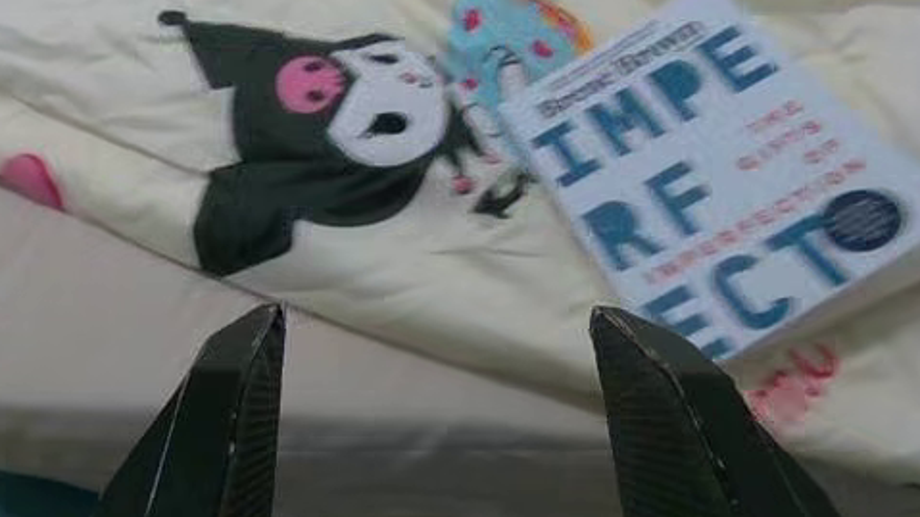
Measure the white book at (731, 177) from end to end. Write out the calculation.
Physical span ~ 14.4 cm
Edge pixels: (602, 267), (839, 103)
Span in the image = sqrt((839 - 602)**2 + (267 - 103)**2) = 288 px
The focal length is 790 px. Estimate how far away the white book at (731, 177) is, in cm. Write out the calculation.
Depth = focal length * physical span / span in the image = 790 * 14.4 / 288 = 39.5 cm
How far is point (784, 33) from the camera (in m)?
0.443
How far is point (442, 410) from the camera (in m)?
0.411
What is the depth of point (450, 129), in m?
0.440
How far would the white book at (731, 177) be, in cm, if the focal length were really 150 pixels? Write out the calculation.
Depth = focal length * physical span / span in the image = 150 * 14.4 / 288 = 7.5 cm
